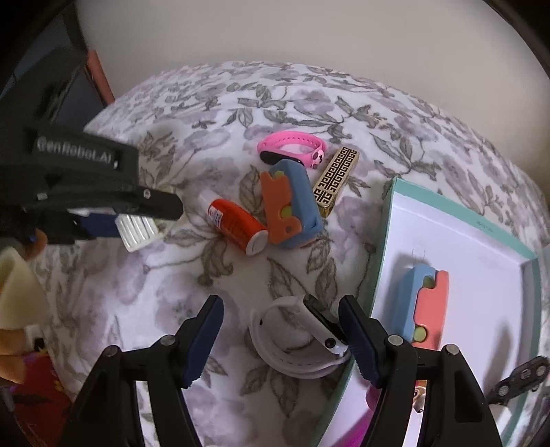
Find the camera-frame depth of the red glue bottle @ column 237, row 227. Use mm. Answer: roughly 146 millimeters
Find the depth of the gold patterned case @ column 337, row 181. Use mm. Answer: roughly 167 millimeters
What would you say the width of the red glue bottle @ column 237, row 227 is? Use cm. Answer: roughly 2.4 centimeters
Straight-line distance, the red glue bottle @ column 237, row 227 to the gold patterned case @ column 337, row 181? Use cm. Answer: roughly 9.0 centimeters
